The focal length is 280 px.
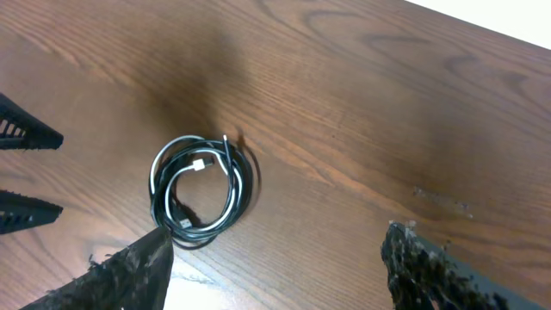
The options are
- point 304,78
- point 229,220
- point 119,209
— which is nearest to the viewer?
point 229,220

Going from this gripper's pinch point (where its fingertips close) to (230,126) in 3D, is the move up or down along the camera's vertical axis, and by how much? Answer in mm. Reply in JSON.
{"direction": "up", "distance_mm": 76}

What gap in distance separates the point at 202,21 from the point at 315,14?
0.633 ft

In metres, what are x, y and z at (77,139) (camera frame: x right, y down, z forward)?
(-0.296, -0.021, 0.419)

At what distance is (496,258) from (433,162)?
0.141 meters

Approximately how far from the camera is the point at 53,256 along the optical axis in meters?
0.370

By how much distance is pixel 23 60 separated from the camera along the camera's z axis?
0.464 meters

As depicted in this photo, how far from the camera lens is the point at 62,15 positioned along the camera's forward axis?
490mm

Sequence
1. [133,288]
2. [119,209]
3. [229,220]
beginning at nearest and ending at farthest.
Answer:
[133,288]
[229,220]
[119,209]

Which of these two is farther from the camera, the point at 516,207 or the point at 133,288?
the point at 516,207

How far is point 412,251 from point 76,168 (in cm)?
46.2

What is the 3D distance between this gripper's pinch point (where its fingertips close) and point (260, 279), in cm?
28.9

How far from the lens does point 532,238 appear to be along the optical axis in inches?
14.13

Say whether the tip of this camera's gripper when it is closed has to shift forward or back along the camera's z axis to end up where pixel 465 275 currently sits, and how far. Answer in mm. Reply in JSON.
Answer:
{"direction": "back", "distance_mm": 29}

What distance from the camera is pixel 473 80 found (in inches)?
16.87

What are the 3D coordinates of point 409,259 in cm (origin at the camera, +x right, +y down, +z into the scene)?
(4.1, 3.2, 8.3)

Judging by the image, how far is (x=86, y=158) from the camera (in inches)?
16.13

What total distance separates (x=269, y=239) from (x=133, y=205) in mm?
195

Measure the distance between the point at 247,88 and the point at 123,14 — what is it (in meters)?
0.270

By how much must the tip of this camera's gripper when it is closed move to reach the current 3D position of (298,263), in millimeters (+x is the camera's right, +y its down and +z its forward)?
(33, 106, 264)

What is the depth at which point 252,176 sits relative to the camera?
1.292 ft

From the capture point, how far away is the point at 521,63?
43.5 cm

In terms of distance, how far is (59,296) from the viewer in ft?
0.199

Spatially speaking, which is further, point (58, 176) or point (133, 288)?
point (58, 176)

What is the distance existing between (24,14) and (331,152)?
58.8 cm

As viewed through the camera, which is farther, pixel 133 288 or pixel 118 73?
pixel 118 73

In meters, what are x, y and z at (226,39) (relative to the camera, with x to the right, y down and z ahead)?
(-0.077, -0.191, 0.464)
